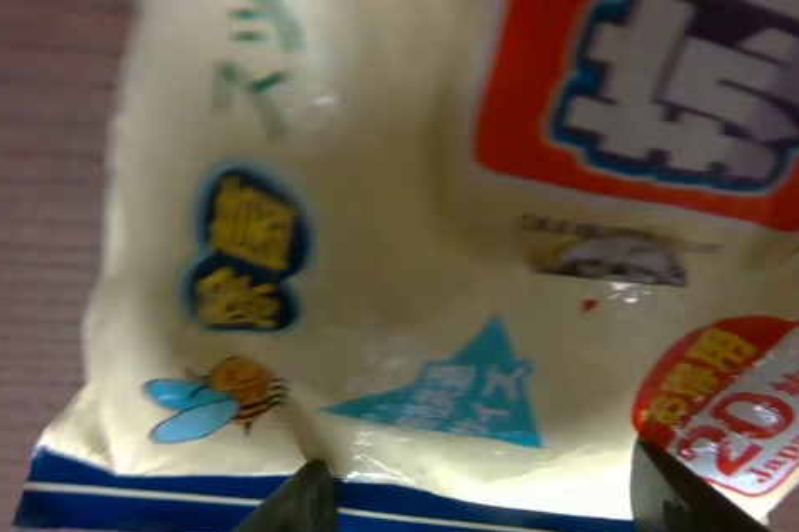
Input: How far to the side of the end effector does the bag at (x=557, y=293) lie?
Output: I'd say 1.4cm to the right.
